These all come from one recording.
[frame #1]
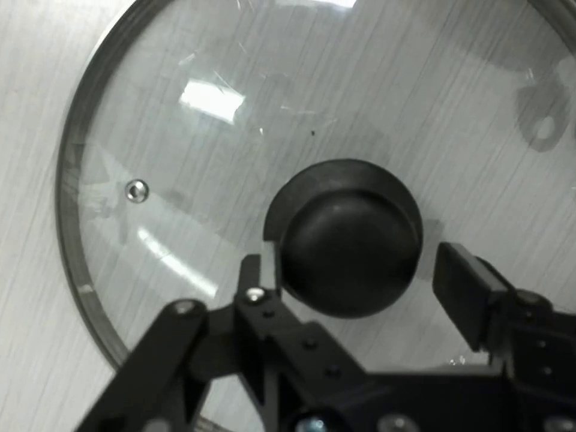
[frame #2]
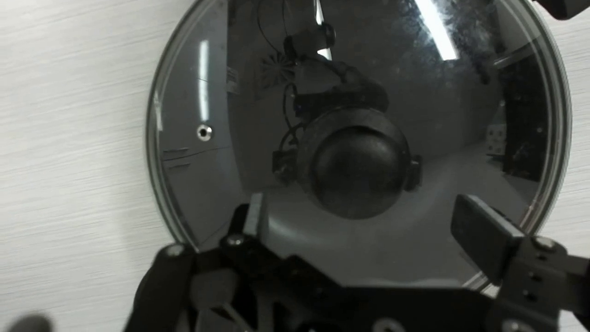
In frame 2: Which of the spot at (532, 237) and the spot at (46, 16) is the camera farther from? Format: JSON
{"answer": "spot at (46, 16)"}
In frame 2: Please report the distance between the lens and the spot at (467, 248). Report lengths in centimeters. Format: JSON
{"answer_cm": 14.9}
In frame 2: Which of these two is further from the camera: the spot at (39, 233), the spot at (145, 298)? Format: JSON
{"answer": "spot at (39, 233)"}
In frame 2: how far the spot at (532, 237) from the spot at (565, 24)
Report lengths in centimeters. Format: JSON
{"answer_cm": 25.7}
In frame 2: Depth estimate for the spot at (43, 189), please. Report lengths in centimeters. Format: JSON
{"answer_cm": 34.2}
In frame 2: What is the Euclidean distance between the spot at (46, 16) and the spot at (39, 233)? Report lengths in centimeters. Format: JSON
{"answer_cm": 21.5}
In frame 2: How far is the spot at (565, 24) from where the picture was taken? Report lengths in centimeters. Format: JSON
{"answer_cm": 28.1}
